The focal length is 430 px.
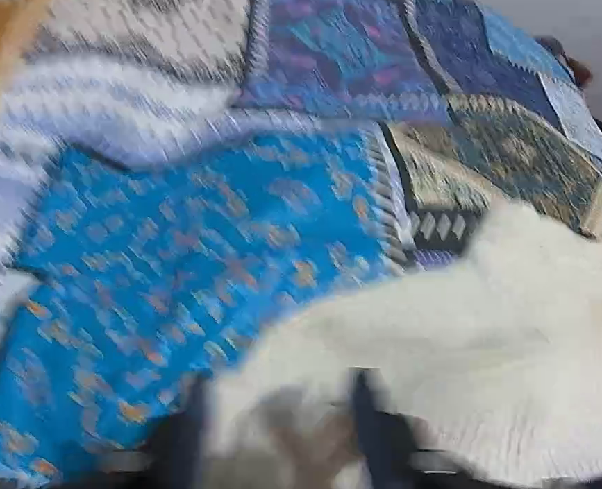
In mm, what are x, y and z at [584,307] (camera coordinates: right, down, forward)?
(170, 34, 212)

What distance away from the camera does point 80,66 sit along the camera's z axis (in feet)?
1.06

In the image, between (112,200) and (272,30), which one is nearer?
(112,200)

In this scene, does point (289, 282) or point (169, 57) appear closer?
point (289, 282)

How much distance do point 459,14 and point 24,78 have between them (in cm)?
55.3

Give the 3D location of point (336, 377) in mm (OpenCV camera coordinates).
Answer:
(16, 59, 185)

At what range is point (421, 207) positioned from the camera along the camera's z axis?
0.25 meters

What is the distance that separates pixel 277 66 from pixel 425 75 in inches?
6.23

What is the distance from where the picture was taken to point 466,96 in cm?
38.2

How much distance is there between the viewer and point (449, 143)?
318 millimetres

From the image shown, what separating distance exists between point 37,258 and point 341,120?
0.823 ft

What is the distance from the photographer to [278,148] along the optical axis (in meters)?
0.29

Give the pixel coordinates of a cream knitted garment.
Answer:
[489,327]

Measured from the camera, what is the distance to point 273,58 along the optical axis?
38.9 centimetres

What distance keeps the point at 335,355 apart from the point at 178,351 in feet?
0.24

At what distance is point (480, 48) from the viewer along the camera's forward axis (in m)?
0.51

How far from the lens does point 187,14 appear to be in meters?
0.40

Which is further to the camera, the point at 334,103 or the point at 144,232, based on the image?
the point at 334,103
